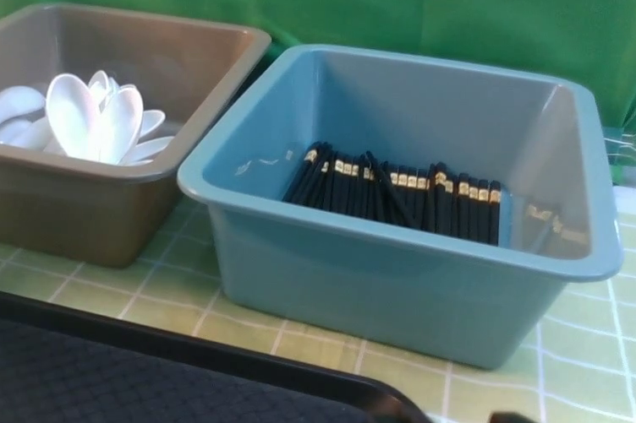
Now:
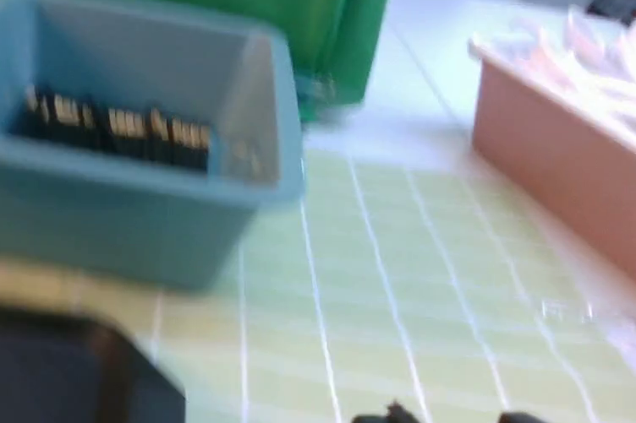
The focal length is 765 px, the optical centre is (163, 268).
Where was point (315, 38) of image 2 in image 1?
[627, 90]
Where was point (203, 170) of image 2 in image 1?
[494, 237]
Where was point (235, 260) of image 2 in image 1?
[530, 334]
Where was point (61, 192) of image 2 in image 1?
[352, 261]
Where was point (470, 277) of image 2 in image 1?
out of view
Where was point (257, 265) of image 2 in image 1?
[556, 341]
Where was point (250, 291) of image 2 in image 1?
[549, 370]
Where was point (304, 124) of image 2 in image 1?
[609, 182]
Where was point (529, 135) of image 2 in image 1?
out of view
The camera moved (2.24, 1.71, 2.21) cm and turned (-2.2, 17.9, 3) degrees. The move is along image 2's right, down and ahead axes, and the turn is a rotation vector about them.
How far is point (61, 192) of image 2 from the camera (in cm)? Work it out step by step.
In image 1: (352, 261)
Lens distortion: small
Without the rotation = (352, 261) rotated by (2.2, -17.9, -3) degrees = (108, 229)
Parallax in x = 108 - 61 = 47 px
Pixels from centre = 108 - 163 = -55 px
Depth = (focal length * move right - pixels from centre * move ahead) / parallax = (765 * 2.24 - (-55) * 2.21) / 47 = (1713.6 - (-121.55)) / 47 = 1835.15 / 47 = 39.0 cm
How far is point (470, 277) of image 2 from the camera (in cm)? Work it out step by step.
In image 1: out of view, so can't triangulate
Estimated depth ≈ 49.0 cm
